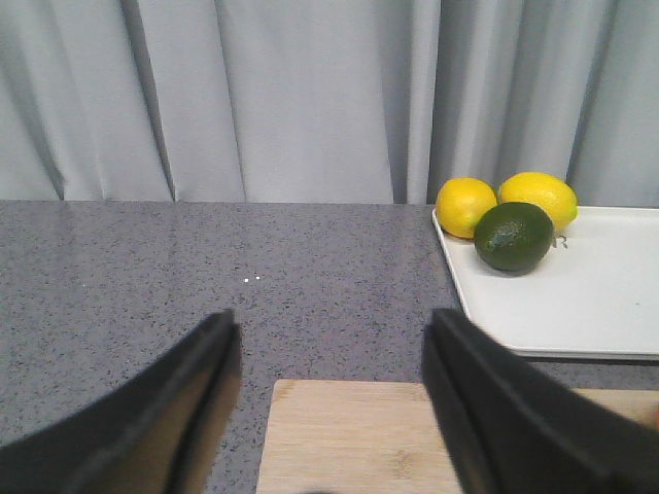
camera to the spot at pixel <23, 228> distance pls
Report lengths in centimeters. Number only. 57.1
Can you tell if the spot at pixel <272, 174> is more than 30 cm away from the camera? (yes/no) Yes
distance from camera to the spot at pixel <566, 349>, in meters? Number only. 0.383
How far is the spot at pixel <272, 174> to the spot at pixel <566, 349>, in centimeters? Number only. 38.9
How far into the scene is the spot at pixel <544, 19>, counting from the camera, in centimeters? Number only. 58.9
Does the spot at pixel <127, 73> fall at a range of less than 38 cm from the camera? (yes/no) No
